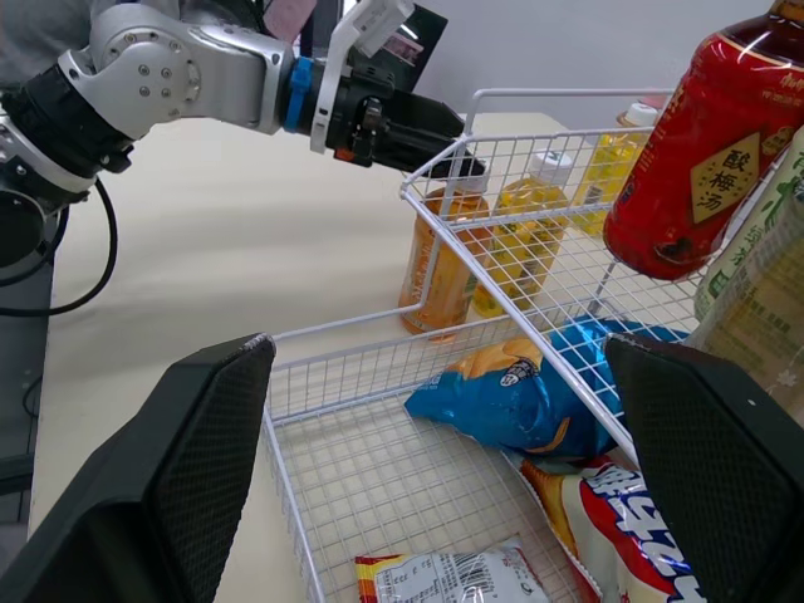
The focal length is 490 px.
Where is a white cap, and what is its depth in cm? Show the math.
Location: (550, 166)
Endpoints: (530, 161), (571, 171)
Size in the image = sqrt((571 - 530)^2 + (171 - 161)^2) = 42 px
Actual size ≈ 3.0 cm
Distance from the camera = focal length * actual size / size in the image = 490 * 3.0 / 42 = 35.0 cm
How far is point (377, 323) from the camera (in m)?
0.407
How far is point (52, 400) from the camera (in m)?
0.316
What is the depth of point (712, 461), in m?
0.069
